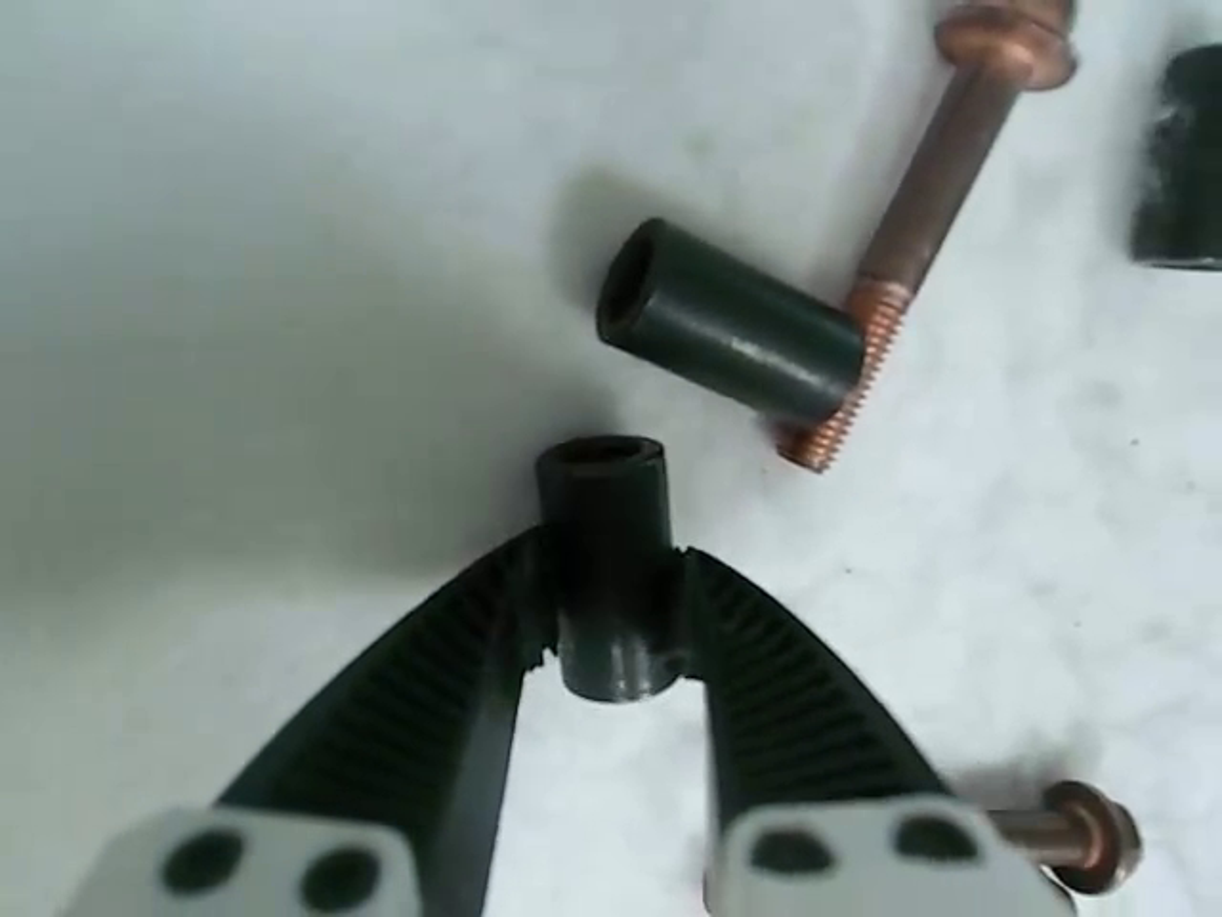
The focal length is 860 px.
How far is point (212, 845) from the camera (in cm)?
7.4
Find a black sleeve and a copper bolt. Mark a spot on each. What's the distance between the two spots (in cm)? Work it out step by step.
Black sleeve: at (610, 554), depth ~ 12.1 cm
Copper bolt: at (949, 182), depth ~ 13.7 cm
Offset across the image ~ 7.9 cm
Depth offset = 13.7 - 12.1 = 1.6 cm
Straight-line distance = sqrt(offset across the image**2 + depth offset**2) = sqrt(7.9**2 + 1.6**2) = 8.1 cm
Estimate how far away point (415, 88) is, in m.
0.115
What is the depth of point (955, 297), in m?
0.152
